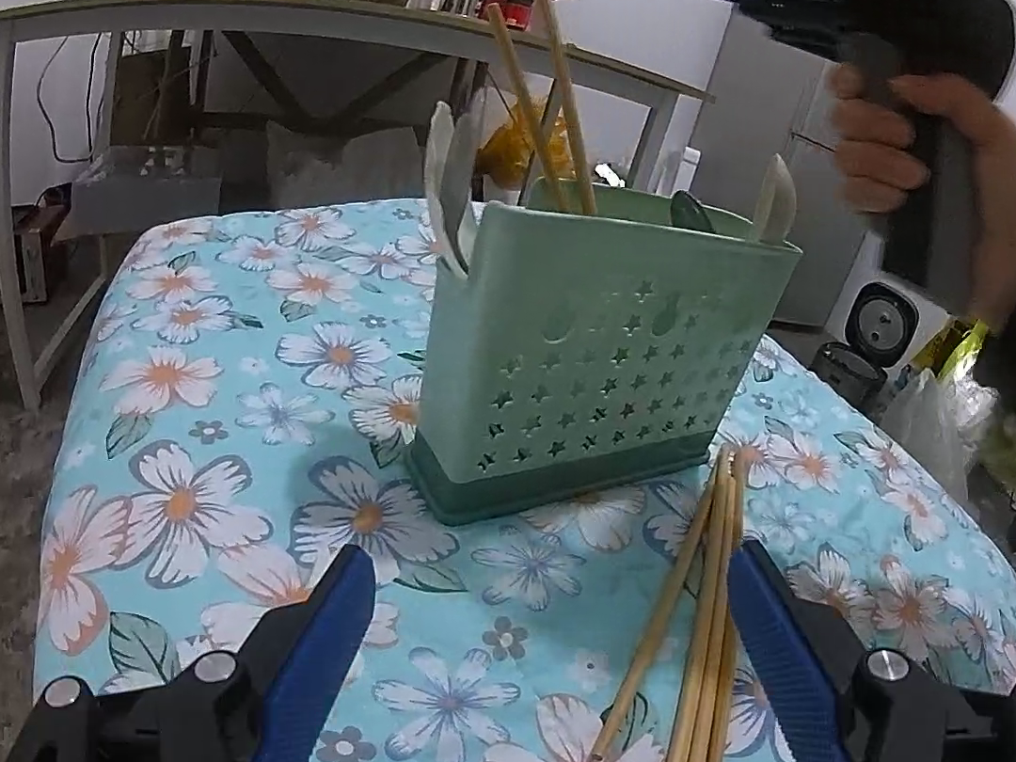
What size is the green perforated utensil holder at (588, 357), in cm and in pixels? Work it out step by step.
Physical span ≈ 15.7 cm
Edge pixels: (580, 493), (630, 191)
Apparent span = √((630 − 580)² + (493 − 191)²) = 306 px
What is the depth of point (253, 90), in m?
1.411
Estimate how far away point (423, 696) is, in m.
0.174
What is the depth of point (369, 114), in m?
1.518
